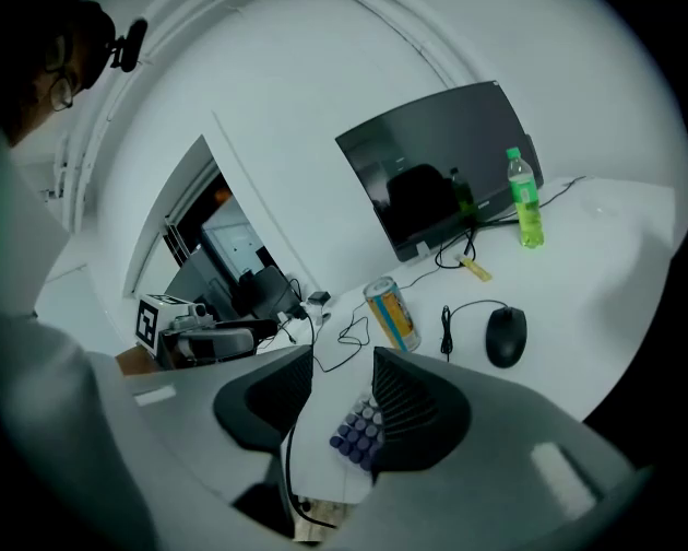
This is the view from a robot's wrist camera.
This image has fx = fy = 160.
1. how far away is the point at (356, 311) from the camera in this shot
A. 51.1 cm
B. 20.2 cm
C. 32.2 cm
A
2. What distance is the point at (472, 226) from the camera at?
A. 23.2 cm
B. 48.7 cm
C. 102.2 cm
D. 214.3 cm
B
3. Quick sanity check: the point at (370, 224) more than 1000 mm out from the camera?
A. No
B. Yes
A
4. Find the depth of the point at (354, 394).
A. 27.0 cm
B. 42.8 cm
A
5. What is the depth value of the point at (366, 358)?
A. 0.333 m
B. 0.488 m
A
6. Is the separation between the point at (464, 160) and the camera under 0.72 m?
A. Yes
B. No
A
